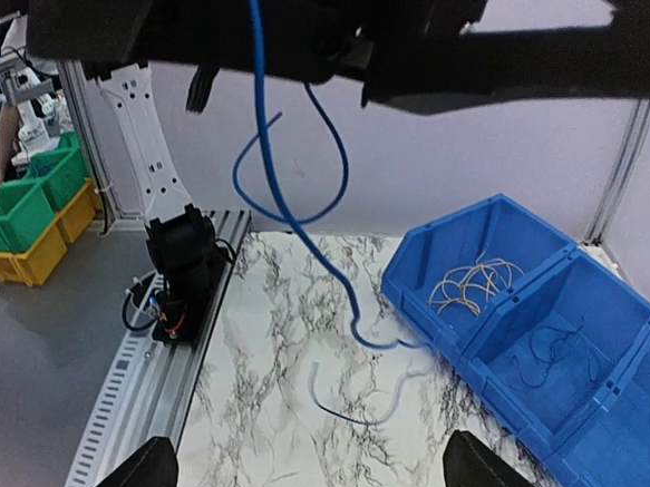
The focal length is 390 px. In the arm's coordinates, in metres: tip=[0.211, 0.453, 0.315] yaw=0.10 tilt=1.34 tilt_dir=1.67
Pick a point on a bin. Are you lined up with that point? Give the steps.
Bin: pixel (585, 446)
Going straight down, the gripper lands: below the image
Gap right in the image ≈ 0.321 m
Gap up in the image ≈ 0.085 m
Image right, in the arm's axes = (cos(yaw), sin(yaw)) = (cos(0.10), sin(0.10)) = (0.995, 0.100)
Image up, in the arm's axes = (-sin(yaw), cos(yaw)) = (-0.100, 0.995)
Move = gap right · image right + gap up · image up = 0.321 · (0.995, 0.100) + 0.085 · (-0.100, 0.995) = (0.311, 0.117) m
Goal = tip + move = (0.211, 0.453) + (0.311, 0.117) = (0.522, 0.570) m
Distance to move = √(0.311² + 0.117²) = 0.332 m
Lined up (within 0.02 m)? 0.332 ≥ 0.02, so no
